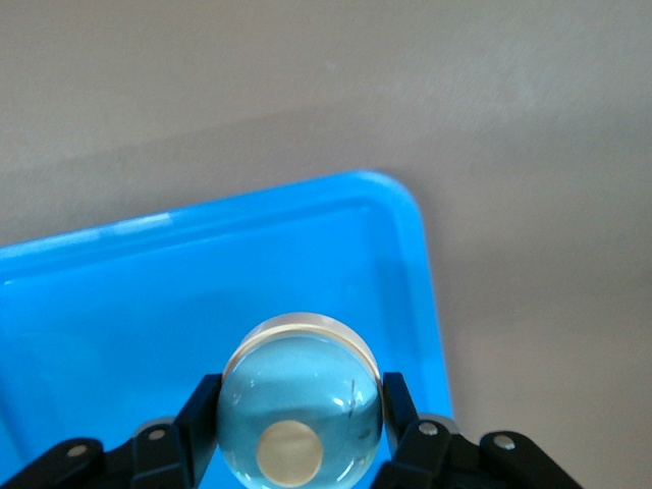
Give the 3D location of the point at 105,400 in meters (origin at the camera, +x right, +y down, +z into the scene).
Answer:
(-0.159, 0.110, 0.278)

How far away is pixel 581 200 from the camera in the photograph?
25.2cm

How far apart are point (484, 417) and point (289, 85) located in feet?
0.872

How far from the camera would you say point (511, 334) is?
272mm

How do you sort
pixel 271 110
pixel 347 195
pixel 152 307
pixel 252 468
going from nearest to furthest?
pixel 252 468 < pixel 347 195 < pixel 271 110 < pixel 152 307

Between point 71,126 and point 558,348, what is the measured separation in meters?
0.352

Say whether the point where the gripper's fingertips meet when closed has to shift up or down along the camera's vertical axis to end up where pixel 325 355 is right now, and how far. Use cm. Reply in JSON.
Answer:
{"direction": "up", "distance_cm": 2.3}

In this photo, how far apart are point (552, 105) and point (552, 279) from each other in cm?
11.2

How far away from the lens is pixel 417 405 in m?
0.264

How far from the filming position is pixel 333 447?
0.123 m

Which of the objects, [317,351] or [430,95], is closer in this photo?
[317,351]

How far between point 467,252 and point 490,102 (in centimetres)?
9.4

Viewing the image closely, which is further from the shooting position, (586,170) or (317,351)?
(586,170)

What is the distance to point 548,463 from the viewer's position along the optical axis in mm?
96

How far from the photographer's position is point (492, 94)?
237mm

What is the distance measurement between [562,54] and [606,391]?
0.234m

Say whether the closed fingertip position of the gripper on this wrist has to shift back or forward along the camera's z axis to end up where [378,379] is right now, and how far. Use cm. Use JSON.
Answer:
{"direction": "back", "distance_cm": 2.3}

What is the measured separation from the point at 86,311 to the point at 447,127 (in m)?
0.263

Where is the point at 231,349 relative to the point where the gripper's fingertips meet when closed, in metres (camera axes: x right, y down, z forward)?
(-0.055, 0.011, 0.106)

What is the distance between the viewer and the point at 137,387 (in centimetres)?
27.6

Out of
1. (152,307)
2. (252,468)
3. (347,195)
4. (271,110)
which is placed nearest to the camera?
(252,468)

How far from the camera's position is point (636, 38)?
9.12 inches

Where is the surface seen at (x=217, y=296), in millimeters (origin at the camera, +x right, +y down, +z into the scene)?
(-73, 34, 261)

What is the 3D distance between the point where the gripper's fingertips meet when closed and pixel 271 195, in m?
0.103

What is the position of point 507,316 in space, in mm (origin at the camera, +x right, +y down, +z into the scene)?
(123, 48, 269)

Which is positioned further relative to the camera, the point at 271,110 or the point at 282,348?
the point at 271,110

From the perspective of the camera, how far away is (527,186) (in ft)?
0.819
